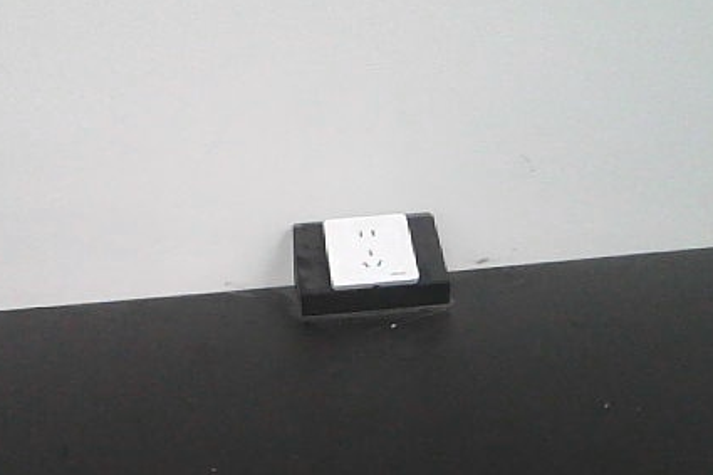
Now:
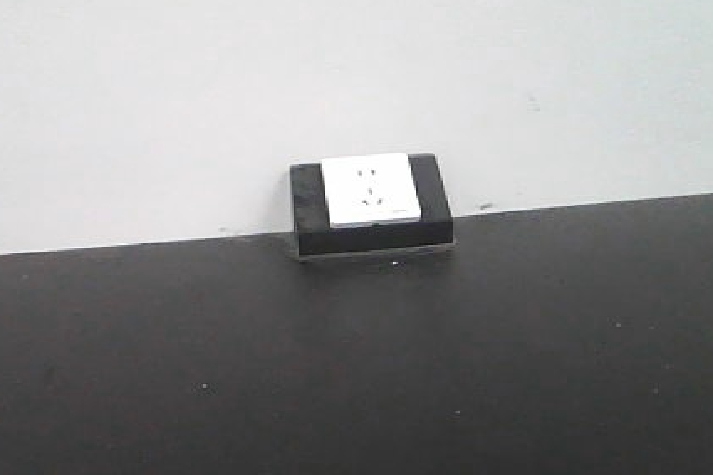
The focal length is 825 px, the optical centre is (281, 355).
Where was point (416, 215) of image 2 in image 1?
[414, 277]
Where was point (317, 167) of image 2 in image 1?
[319, 226]
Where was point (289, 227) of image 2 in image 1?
[291, 282]
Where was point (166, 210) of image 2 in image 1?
[172, 265]
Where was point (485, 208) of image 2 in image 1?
[482, 263]
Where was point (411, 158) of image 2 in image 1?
[410, 218]
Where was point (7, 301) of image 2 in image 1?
[19, 363]
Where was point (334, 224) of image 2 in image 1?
[335, 285]
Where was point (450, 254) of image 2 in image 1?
[447, 316]
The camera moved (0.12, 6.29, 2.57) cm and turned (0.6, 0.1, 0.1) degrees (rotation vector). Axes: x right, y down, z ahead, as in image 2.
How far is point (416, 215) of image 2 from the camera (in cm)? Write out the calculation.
Match in image 1: (414, 277)
Lens distortion: small
Corrected for the turn = (414, 277) rotated by (-0.6, -0.1, -0.1) degrees = (412, 285)
Disparity in y = 285 − 215 = 70 px
Pixels from centre = 285 − 355 = -70 px
Depth = (focal length × move down − pixels from centre × move ahead) ÷ disparity = (825 × 6.29 − (-70) × 2.57) ÷ 70 = (5189.25 − (-179.9)) ÷ 70 = 5369.15 ÷ 70 = 76.7 cm
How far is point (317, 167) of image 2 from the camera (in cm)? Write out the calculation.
Match in image 1: (319, 226)
Lens distortion: small
Corrected for the turn = (319, 226) rotated by (-0.6, -0.1, -0.1) degrees = (317, 235)
Disparity in y = 235 − 167 = 68 px
Pixels from centre = 235 − 355 = -120 px
Depth = (focal length × move down − pixels from centre × move ahead) ÷ disparity = (825 × 6.29 − (-120) × 2.57) ÷ 68 = (5189.25 − (-308.4)) ÷ 68 = 5497.65 ÷ 68 = 80.8 cm
